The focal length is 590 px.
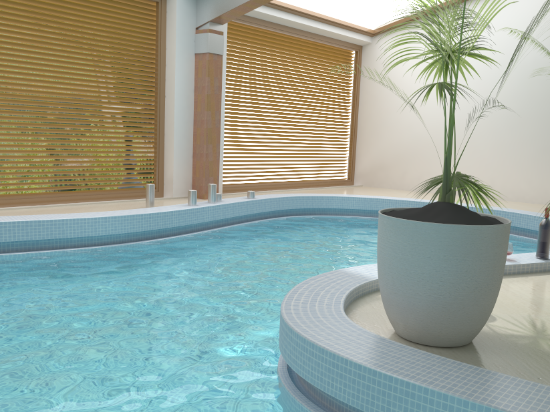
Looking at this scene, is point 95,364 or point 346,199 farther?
point 346,199

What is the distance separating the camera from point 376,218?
972 centimetres

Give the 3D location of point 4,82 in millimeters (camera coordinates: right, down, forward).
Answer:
(-3346, -1527, 7359)

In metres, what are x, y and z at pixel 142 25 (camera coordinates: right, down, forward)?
(-1.96, -2.68, 8.86)

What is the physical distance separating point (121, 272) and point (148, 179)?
4.07m

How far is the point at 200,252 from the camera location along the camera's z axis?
20.9 feet

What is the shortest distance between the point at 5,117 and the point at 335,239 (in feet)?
14.5

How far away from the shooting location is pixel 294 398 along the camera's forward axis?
9.49 ft

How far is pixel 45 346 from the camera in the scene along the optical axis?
3438mm

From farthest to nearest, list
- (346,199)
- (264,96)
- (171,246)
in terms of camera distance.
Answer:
1. (264,96)
2. (346,199)
3. (171,246)

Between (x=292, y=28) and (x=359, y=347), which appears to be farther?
(x=292, y=28)

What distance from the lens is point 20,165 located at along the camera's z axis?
1625 cm

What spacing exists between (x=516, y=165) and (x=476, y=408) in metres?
9.59

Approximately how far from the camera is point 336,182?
12.7m

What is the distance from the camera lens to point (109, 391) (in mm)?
2875

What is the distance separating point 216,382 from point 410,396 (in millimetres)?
1103

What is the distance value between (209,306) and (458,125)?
8.57 metres

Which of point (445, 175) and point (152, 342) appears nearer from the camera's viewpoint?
point (445, 175)

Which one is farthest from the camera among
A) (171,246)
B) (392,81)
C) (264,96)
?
(392,81)

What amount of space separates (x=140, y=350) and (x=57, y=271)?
2152 millimetres

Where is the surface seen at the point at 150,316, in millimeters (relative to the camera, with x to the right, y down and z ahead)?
(-866, 765, 4086)

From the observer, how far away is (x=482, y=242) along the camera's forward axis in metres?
2.77

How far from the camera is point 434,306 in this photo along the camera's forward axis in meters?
2.83
